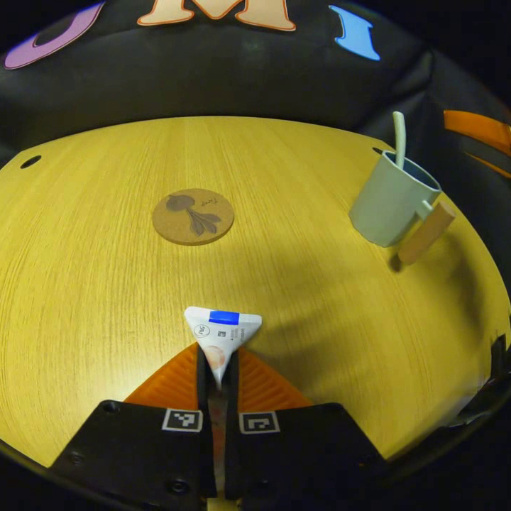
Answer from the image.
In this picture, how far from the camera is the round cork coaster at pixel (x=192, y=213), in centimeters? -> Roughly 22.1 cm
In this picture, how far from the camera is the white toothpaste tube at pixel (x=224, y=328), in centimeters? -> Roughly 13.1 cm
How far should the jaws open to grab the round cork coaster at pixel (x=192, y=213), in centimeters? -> Roughly 8.2 cm
